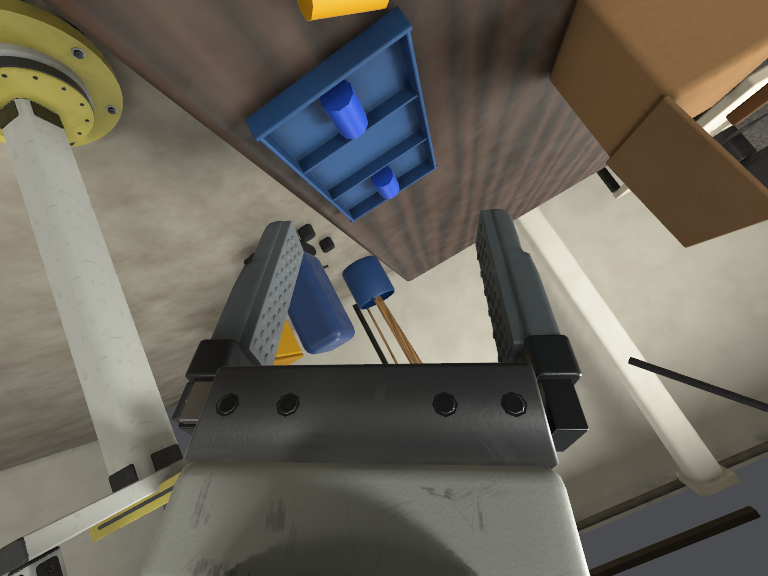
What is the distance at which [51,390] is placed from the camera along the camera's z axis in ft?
7.959

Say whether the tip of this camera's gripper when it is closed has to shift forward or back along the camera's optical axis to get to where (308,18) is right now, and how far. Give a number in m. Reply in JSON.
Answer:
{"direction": "forward", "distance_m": 0.066}

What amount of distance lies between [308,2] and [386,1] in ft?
0.160

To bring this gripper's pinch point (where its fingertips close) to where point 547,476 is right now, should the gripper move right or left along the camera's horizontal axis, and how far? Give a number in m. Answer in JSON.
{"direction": "right", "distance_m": 0.026}

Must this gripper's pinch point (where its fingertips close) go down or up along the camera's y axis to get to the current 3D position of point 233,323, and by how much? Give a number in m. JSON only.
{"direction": "down", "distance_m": 0.032}

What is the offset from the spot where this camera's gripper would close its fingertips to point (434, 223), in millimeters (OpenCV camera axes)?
(109, -119, 596)

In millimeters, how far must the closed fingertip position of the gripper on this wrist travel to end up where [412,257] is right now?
770

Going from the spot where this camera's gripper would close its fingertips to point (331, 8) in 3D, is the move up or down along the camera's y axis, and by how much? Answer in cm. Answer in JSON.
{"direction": "up", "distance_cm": 13.8}

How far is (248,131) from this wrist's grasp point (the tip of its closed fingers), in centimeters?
21.0

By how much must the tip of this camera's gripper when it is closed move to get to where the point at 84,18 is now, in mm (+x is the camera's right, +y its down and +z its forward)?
(-149, -112, 36)

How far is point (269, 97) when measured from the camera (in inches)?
9.96

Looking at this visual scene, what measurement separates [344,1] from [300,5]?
0.092ft

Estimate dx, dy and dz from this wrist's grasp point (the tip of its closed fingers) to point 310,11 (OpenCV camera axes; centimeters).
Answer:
(-4.2, -13.5, 6.0)

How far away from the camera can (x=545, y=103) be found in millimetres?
480

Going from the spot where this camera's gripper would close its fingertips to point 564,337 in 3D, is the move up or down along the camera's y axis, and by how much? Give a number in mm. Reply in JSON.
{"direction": "down", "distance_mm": 34}

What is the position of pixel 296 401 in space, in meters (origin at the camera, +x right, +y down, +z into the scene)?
(-0.018, 0.023, 0.068)

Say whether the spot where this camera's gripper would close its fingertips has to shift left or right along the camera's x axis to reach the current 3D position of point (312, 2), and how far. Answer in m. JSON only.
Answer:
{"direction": "left", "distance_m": 0.040}

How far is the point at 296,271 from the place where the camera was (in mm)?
126

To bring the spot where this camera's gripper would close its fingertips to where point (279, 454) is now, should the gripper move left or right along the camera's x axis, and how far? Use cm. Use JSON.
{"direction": "left", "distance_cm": 2.0}
